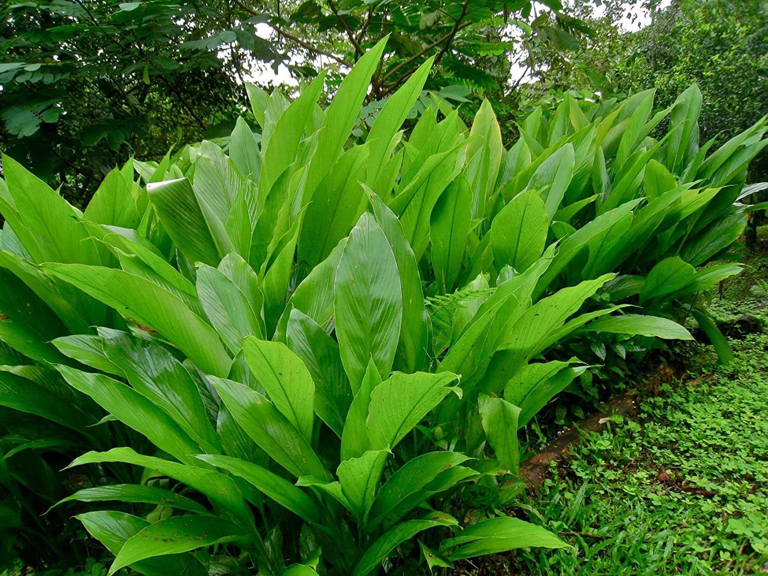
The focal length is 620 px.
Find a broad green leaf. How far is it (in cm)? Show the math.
Location: (150, 311)
Edge pixels: (50, 263), (230, 362)
Apparent size = √((230 - 50)² + (362 - 263)²) = 205 px
Real size ≈ 43.9 cm
Depth = focal length × real size / apparent size = 620 × 43.9 / 205 = 132.8 cm
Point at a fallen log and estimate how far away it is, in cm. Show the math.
Location: (574, 438)
Edge pixels: (521, 477), (637, 393)
Apparent size = √((637 - 521)² + (477 - 393)²) = 143 px
Real size ≈ 47.8 cm
Depth = focal length × real size / apparent size = 620 × 47.8 / 143 = 207.2 cm
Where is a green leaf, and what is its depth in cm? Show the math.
Location: (408, 289)
Edge pixels: (363, 184), (420, 368)
Apparent size = √((420 - 363)² + (368 - 184)²) = 193 px
Real size ≈ 46.7 cm
Depth = focal length × real size / apparent size = 620 × 46.7 / 193 = 150.0 cm
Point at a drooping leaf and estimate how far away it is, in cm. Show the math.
Location: (368, 302)
Edge pixels: (356, 389), (368, 213)
Apparent size = √((368 - 356)² + (389 - 213)²) = 176 px
Real size ≈ 38.4 cm
Depth = focal length × real size / apparent size = 620 × 38.4 / 176 = 135.3 cm
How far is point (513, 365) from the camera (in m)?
1.535
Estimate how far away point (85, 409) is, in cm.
159.4
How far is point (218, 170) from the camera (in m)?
1.839
